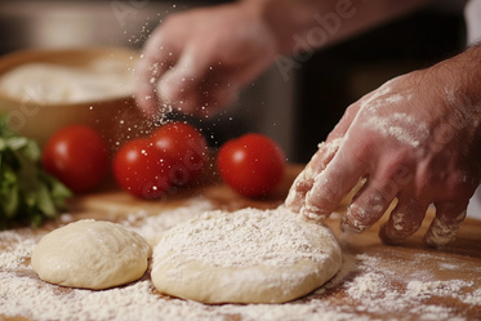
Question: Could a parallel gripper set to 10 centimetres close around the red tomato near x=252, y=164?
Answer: yes

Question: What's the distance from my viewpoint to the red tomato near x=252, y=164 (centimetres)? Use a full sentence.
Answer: The red tomato near x=252, y=164 is at a depth of 103.5 centimetres.

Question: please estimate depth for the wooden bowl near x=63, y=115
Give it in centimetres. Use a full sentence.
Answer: The estimated depth of the wooden bowl near x=63, y=115 from the camera is 112.4 centimetres.

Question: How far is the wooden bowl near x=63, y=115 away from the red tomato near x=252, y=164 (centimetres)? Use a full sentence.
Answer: The wooden bowl near x=63, y=115 and the red tomato near x=252, y=164 sit about 22.5 centimetres from each other.

